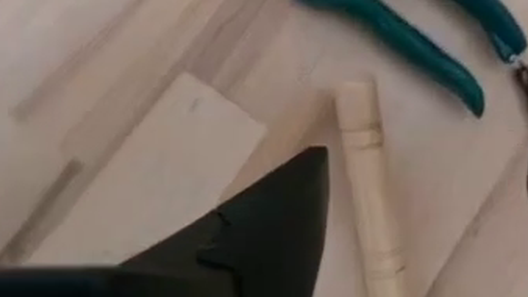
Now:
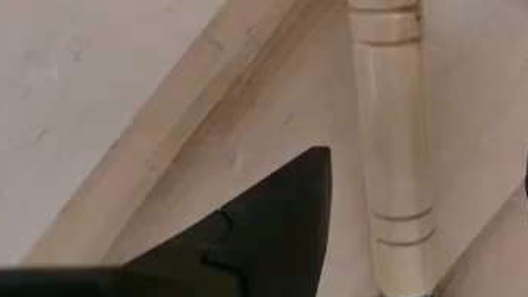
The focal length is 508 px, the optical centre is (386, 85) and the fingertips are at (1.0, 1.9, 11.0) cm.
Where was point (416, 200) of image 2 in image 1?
[391, 239]
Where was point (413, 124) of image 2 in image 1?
[384, 193]
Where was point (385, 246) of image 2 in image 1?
[375, 280]
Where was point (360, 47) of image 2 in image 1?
[349, 151]
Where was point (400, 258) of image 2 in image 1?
[384, 286]
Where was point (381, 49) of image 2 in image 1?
[362, 150]
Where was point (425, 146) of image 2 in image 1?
[393, 207]
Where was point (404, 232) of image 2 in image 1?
[385, 265]
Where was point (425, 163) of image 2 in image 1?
[395, 216]
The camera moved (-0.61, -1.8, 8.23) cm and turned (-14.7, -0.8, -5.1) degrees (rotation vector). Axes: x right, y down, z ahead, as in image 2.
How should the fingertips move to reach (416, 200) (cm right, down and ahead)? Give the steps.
Match in image 1: (391, 239)
Lens distortion: small
With the camera's turn undone = (391, 239) rotated by (14.7, 0.8, 5.1) degrees = (390, 105)
Parallax in y = 105 - 200 = -95 px
Pixels from centre = 105 - 85 = 20 px
Depth = (focal length × move down - pixels from centre × move ahead) / parallax = (508 × (-1.8) - 20 × 8.23) / (-95) = (-914.4 - 164.6) / (-95) = -1079 / (-95) = 11.4 cm
Right of the camera = (x - centre x) × depth / focal length = (416 - 386) × 11.4 / 508 = 0.7 cm
Down from the camera = (y - centre y) × depth / focal length = (200 - 85) × 11.4 / 508 = 2.6 cm
Offset = (right, down, depth) - fingertips = (0.7, 2.6, 11.4) - (1.0, 1.9, 11.0) = (-0.3, 0.7, 0.4) cm
Is that point where the fingertips would close? yes
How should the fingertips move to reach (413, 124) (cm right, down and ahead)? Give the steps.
Match in image 1: (384, 193)
Lens distortion: small
With the camera's turn undone = (384, 193) rotated by (14.7, 0.8, 5.1) degrees = (387, 61)
Parallax in y = 61 - 124 = -63 px
Pixels from centre = 61 - 85 = -24 px
Depth = (focal length × move down - pixels from centre × move ahead) / parallax = (508 × (-1.8) - (-24) × 8.23) / (-63) = (-914.4 - (-197.52)) / (-63) = -716.88 / (-63) = 11.4 cm
Right of the camera = (x - centre x) × depth / focal length = (413 - 386) × 11.4 / 508 = 0.6 cm
Down from the camera = (y - centre y) × depth / focal length = (124 - 85) × 11.4 / 508 = 0.9 cm
Offset = (right, down, depth) - fingertips = (0.6, 0.9, 11.4) - (1.0, 1.9, 11.0) = (-0.4, -1.0, 0.4) cm
Is that point where the fingertips would close? maybe
